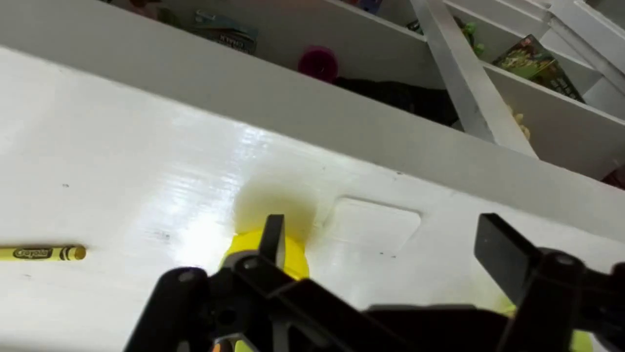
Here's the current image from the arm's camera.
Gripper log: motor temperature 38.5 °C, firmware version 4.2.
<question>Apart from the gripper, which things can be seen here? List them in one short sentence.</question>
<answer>There is a yellow crayon, a rounded yellow object, a flat white square-like piece, a white surface, and white compartments holding a pink item, dark material and colorful packets or cards.</answer>
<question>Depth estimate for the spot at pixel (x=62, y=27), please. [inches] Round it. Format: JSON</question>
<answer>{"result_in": 7}</answer>
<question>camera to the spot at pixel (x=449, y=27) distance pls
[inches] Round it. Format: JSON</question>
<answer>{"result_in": 20}</answer>
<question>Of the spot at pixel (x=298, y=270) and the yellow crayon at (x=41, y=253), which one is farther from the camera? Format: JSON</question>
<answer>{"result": "yellow crayon at (x=41, y=253)"}</answer>
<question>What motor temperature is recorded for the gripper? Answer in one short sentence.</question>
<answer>The gripper's motor temperature is recorded as 38.5 °C.</answer>
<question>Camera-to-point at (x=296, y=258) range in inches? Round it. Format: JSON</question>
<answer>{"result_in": 8}</answer>
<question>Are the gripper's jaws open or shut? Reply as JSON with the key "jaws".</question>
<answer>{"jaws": "open"}</answer>
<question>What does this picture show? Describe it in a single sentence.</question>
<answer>A black gripper reaches over a glossy white surface with a yellow crayon and a rounded yellow object on it, beside white compartments holding assorted colorful items.</answer>
